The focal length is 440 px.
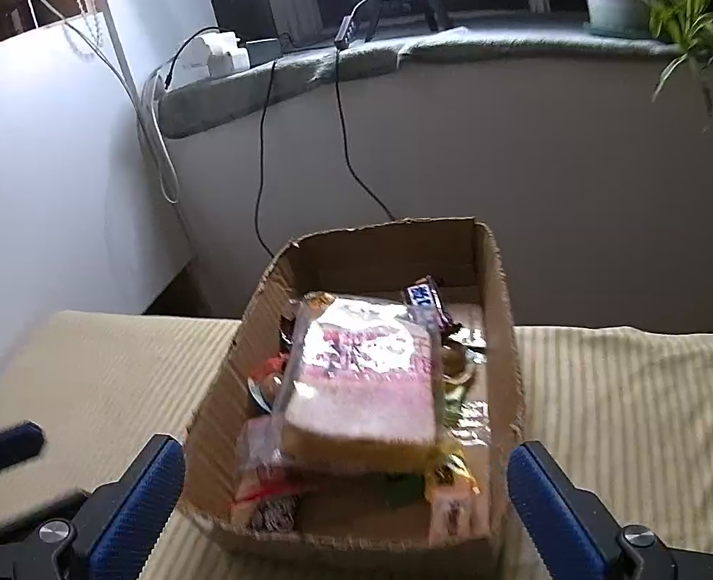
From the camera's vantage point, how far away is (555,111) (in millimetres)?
480

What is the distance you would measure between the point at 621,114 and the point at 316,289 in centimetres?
44.2

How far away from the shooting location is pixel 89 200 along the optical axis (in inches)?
22.75

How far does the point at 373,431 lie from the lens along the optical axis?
20.3cm

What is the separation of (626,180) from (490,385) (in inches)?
16.39

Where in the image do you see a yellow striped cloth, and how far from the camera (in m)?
(650, 415), 0.229 m

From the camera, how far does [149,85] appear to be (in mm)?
646

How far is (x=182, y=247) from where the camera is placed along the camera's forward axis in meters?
0.79

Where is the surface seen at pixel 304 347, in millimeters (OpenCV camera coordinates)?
(-29, 32, 242)

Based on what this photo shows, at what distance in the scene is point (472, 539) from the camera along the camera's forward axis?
147 mm

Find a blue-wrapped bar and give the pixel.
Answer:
(428, 301)

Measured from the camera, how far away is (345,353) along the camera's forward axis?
0.24m

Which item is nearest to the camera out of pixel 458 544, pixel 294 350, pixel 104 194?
pixel 458 544

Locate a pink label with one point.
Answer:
[367, 352]

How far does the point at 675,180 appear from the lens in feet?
1.54

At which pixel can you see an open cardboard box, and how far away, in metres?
(354, 545), 0.159 metres

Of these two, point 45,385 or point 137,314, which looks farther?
point 137,314

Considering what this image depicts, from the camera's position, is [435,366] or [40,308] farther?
[40,308]

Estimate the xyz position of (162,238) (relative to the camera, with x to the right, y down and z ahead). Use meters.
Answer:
(-0.353, -0.100, 0.742)

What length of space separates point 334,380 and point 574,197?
47.7 centimetres

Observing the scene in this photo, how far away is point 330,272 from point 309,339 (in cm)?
15.2
